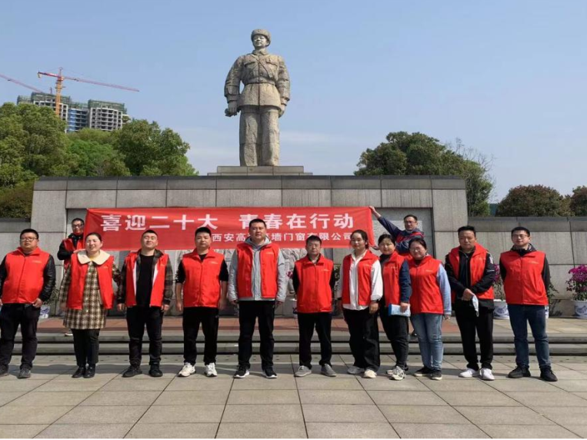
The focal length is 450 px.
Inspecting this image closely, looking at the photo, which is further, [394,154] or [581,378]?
[394,154]

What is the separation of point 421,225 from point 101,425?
296 inches

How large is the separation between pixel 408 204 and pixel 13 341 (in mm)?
7355

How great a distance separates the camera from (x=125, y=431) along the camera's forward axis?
10.2 feet

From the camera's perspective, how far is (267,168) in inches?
423

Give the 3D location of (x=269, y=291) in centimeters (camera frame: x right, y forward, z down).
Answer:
(-27, 488, 79)

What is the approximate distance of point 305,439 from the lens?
9.75ft

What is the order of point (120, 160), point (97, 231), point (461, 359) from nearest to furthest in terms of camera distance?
point (461, 359) < point (97, 231) < point (120, 160)

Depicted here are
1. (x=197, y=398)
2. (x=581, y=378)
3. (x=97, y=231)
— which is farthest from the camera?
(x=97, y=231)

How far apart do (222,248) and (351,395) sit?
492cm

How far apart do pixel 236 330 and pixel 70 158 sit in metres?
32.6

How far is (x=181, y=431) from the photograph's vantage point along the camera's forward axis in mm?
3120

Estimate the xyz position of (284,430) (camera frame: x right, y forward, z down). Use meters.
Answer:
(-0.07, 3.15, 1.49)

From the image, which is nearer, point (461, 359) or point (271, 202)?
point (461, 359)

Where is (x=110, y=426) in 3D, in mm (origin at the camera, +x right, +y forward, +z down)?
(-1338, 3210, 1507)

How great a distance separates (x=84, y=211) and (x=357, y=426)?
26.0ft

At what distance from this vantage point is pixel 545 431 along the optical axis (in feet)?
10.7

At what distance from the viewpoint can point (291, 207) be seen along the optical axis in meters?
9.03

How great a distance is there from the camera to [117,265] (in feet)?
29.1

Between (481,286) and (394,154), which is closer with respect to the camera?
(481,286)

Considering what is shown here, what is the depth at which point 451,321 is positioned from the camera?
823cm

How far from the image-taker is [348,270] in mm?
5089

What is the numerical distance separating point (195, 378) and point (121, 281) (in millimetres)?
1381
